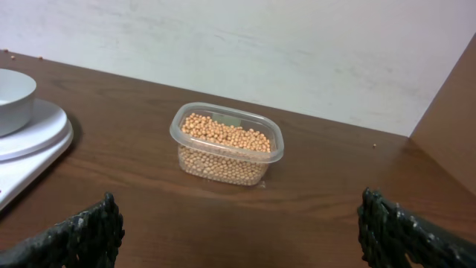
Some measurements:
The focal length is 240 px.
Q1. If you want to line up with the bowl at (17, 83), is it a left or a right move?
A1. Left.

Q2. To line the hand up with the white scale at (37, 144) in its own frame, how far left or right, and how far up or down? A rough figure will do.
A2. Left by 23 cm and down by 6 cm.

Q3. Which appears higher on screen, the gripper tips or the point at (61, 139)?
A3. The point at (61, 139).

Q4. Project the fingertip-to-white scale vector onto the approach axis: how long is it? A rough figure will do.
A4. 17 cm.

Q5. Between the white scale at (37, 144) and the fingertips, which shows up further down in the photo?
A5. The fingertips.

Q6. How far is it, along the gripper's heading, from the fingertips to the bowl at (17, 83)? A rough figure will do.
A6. 23 cm.

